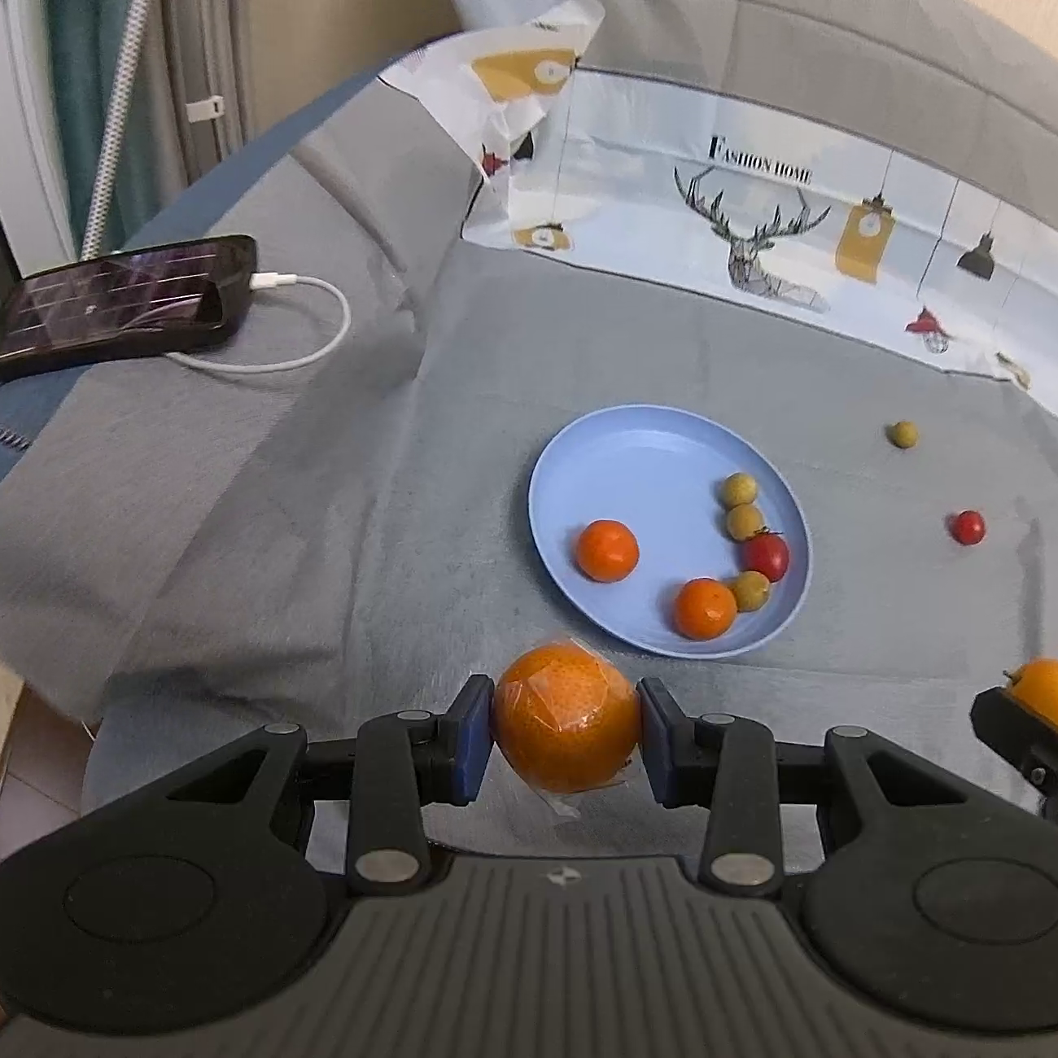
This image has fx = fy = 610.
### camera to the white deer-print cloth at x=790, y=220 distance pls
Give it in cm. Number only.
61.8

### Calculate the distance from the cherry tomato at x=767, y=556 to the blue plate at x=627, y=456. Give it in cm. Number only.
12.1

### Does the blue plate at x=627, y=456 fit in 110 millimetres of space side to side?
Nope.

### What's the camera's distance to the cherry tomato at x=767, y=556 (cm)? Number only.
38.6

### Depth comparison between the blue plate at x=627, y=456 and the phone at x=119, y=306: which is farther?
blue plate

